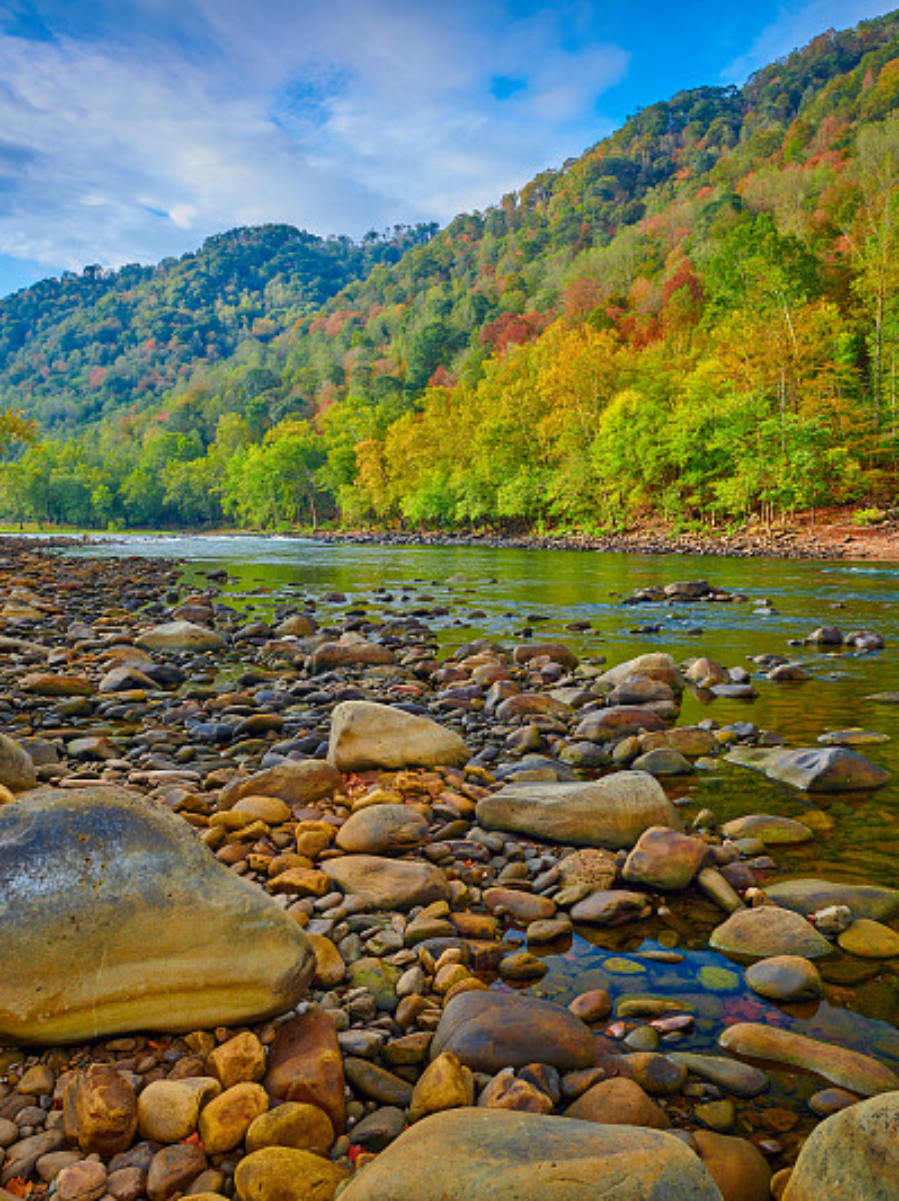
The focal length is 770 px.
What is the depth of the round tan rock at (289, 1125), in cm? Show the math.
Opposite edges: (246, 1134), (335, 1135)
Real size ≈ 26.2 cm
Size in pixels = √((335 − 246)² + (1135 − 1134)²) = 89 px
Distance from the camera = focal length × real size / size in pixels = 770 × 26.2 / 89 = 226.7 cm
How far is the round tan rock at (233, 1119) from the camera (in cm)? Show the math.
Opposite edges: (260, 1084), (206, 1153)
Real size ≈ 25.7 cm
Size in pixels = √((260 − 206)² + (1153 − 1084)²) = 88 px
Distance from the camera = focal length × real size / size in pixels = 770 × 25.7 / 88 = 224.9 cm
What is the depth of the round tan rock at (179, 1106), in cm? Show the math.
Opposite edges: (141, 1091), (221, 1090)
Real size ≈ 23.7 cm
Size in pixels = √((221 − 141)² + (1091 − 1090)²) = 80 px
Distance from the camera = focal length × real size / size in pixels = 770 × 23.7 / 80 = 228.1 cm
